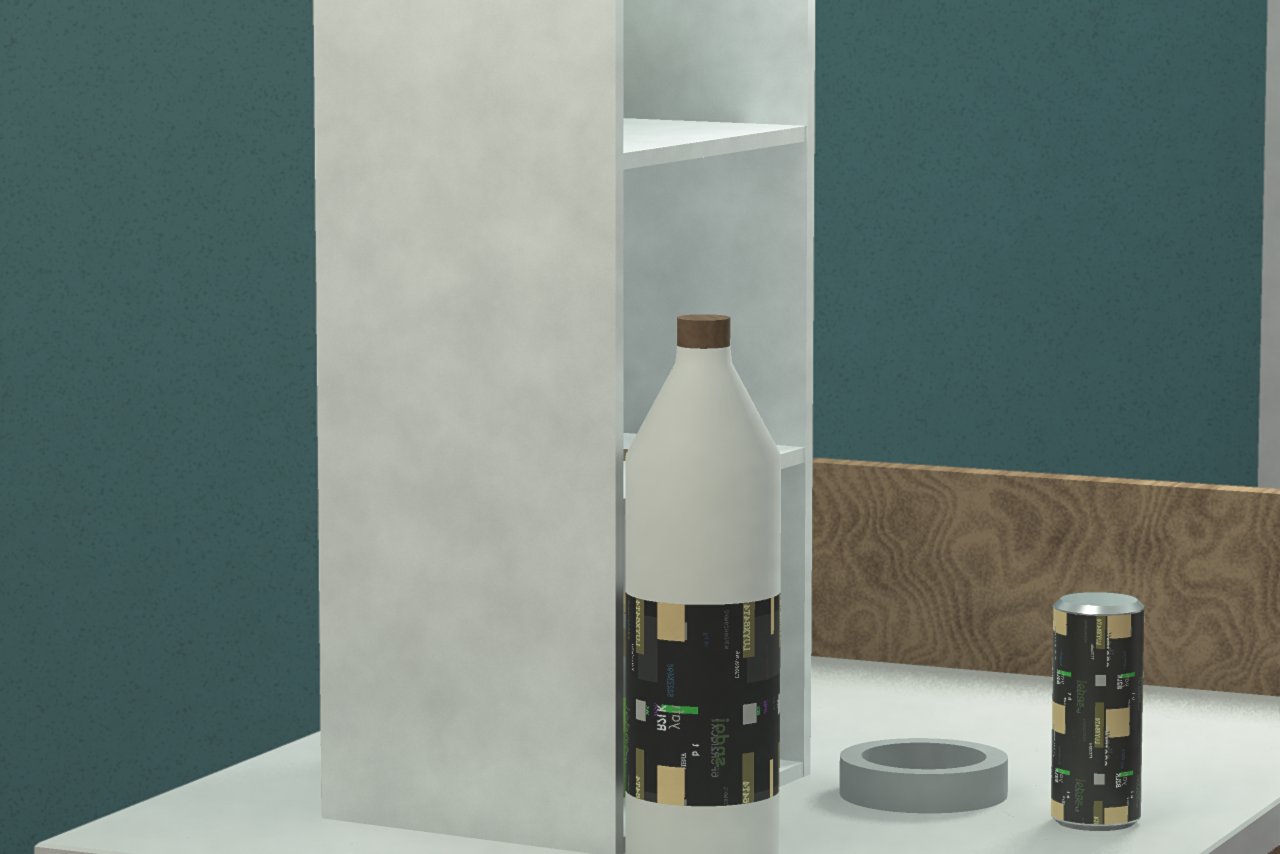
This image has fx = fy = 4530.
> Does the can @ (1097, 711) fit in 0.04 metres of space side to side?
no
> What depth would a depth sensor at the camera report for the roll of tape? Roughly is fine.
Looks like 2.7 metres.
